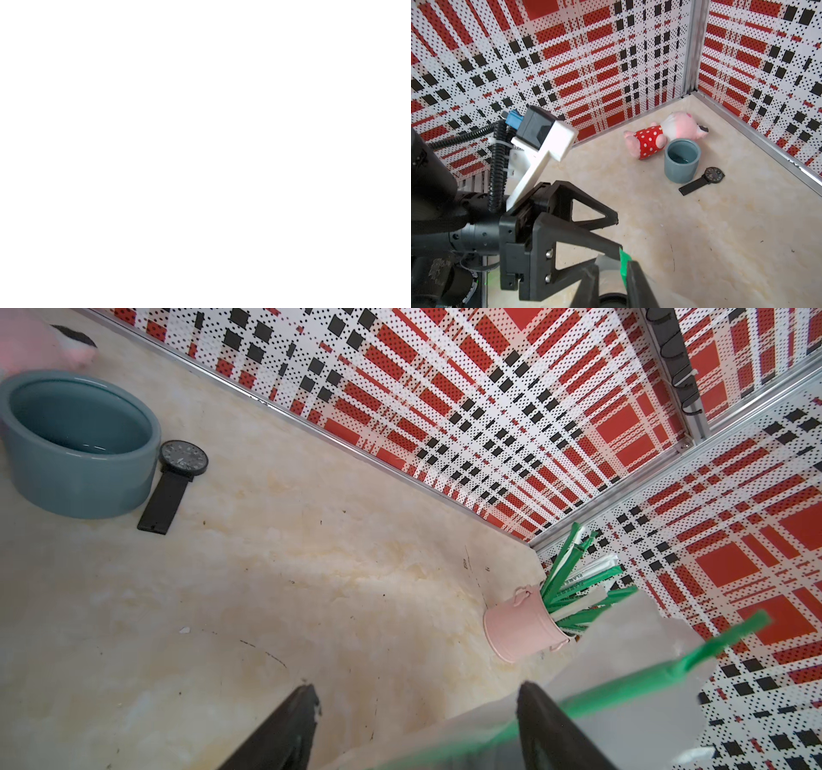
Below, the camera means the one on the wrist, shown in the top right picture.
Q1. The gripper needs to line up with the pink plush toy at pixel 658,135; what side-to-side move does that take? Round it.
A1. 12 cm right.

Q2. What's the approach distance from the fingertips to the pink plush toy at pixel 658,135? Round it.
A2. 41 cm.

